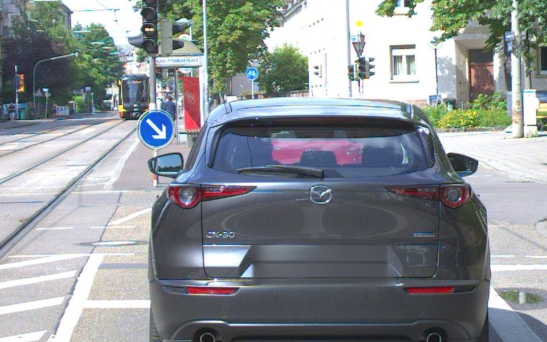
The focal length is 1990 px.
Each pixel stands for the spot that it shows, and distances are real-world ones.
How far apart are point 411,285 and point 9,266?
8680 mm

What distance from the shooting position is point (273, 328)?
9679 mm

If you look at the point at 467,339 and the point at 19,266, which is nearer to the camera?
the point at 467,339

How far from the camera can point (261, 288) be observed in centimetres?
969

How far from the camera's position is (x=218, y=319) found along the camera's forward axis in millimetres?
9720

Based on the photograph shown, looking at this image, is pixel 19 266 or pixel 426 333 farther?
pixel 19 266

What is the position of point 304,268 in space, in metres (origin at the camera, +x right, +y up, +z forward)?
(0.15, -0.47, 9.79)

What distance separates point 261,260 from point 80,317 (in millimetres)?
4351

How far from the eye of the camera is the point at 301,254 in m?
9.63

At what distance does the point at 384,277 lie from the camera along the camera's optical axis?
9.72 metres

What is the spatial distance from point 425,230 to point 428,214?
100 millimetres

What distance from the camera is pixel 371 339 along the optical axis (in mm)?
9634

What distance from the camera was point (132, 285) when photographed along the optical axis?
16.0 metres

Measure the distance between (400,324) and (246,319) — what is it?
29.3 inches

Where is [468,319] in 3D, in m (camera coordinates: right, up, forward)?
(0.95, -0.71, 9.67)

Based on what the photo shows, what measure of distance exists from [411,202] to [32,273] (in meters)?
7.90

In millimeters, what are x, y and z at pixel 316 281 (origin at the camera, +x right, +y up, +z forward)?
(210, -536, 9731)

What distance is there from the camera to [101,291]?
15.5 meters

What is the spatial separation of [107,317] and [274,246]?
4.37m

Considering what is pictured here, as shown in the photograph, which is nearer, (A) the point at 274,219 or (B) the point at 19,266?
(A) the point at 274,219

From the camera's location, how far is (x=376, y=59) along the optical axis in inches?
2990
